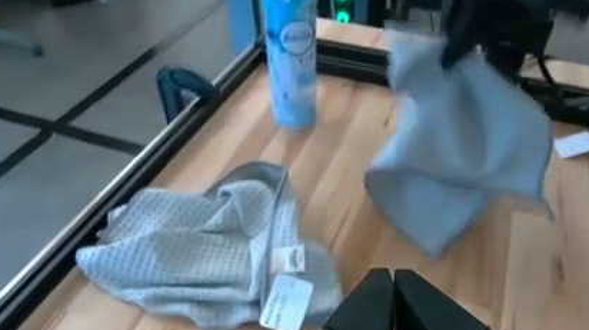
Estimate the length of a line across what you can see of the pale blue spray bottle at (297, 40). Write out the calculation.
True size ≈ 5.6 cm
Opposite edges: (266, 40), (315, 40)
Size in the image = 315 - 266 = 49 px
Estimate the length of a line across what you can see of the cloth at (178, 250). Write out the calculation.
True size ≈ 21.4 cm
Opposite edges: (76, 258), (306, 242)
Size in the image = √((306 - 76)² + (258 - 242)²) = 231 px
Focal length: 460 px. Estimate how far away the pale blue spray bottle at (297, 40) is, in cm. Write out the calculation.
Depth = focal length · true size / size in the image = 460 · 5.6 / 49 = 52.6 cm
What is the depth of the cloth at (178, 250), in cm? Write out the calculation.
Depth = focal length · true size / size in the image = 460 · 21.4 / 231 = 42.6 cm
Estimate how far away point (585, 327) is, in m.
0.43
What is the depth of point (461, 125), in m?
0.41
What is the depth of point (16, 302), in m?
0.41
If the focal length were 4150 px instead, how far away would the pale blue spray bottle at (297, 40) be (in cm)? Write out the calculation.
Depth = focal length · true size / size in the image = 4150 · 5.6 / 49 = 474.3 cm
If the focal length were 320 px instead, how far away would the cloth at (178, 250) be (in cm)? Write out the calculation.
Depth = focal length · true size / size in the image = 320 · 21.4 / 231 = 29.6 cm
